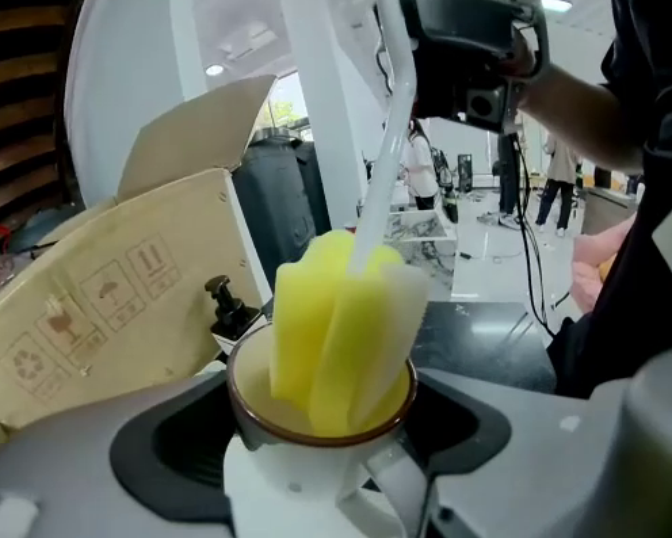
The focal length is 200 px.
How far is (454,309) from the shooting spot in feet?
1.046

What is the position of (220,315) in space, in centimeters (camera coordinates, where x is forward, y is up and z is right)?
(26.8, -6.8, -17.0)

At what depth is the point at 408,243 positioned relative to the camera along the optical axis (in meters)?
0.736

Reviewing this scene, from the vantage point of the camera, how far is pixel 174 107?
0.389 metres

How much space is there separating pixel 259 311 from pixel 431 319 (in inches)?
10.87

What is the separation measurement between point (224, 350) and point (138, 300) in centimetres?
16.3

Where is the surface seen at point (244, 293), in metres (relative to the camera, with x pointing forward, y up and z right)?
(0.363, -0.046, -0.174)

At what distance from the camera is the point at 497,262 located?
6.591ft

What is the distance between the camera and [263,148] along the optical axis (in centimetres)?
75.7

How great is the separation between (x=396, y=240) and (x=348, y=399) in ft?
2.406

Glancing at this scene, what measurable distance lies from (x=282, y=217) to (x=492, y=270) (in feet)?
7.123

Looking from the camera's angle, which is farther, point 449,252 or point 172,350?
point 449,252

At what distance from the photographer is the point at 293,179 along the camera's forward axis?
0.990m

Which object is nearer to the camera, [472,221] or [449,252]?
[449,252]

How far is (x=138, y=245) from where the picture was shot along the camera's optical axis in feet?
0.557

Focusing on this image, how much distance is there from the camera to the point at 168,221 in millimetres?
203

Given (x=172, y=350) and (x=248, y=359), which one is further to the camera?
(x=172, y=350)

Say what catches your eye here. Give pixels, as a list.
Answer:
- white cup [310, 489]
